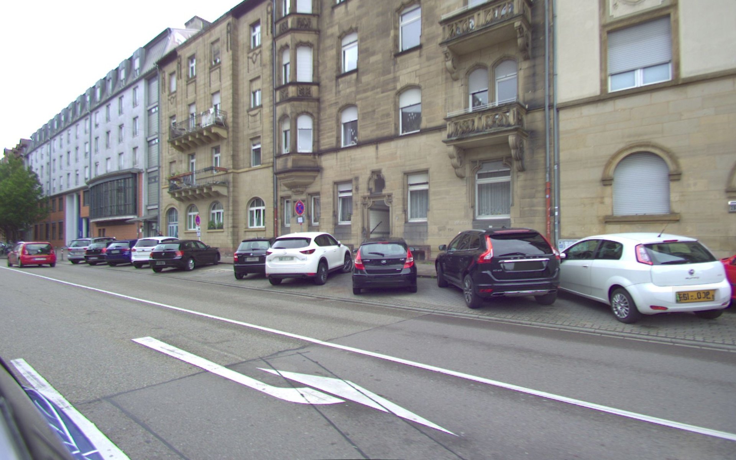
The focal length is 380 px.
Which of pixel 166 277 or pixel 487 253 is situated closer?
pixel 487 253

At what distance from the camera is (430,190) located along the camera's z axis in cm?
1571

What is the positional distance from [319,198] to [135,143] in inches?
998

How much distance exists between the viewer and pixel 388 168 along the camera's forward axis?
1713 cm

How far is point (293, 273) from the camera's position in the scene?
11.6 meters

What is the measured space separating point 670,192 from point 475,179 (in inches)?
232

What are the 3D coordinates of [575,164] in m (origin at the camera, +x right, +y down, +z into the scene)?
(6.91, -2.04, 12.39)

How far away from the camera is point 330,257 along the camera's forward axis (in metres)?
13.0

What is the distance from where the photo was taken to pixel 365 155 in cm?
1791

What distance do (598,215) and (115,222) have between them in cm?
4185

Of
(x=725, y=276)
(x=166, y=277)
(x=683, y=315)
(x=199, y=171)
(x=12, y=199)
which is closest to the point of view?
(x=725, y=276)

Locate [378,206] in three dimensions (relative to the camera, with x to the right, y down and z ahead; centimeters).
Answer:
(82, -109, 1893)

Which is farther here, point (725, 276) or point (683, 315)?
point (683, 315)

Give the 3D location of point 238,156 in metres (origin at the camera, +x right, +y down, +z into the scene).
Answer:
(-7.96, -4.50, 24.64)

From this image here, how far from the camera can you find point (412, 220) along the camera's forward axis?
16581mm

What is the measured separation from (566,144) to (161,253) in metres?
16.8

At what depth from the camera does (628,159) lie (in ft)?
38.3

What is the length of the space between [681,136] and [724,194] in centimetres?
185

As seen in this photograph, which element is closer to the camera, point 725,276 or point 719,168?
point 725,276

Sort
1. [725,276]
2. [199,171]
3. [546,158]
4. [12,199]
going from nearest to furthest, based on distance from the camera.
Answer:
[725,276], [546,158], [199,171], [12,199]

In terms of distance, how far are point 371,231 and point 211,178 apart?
1360 cm

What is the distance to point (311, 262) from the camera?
11631 millimetres

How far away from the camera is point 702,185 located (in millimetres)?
10426
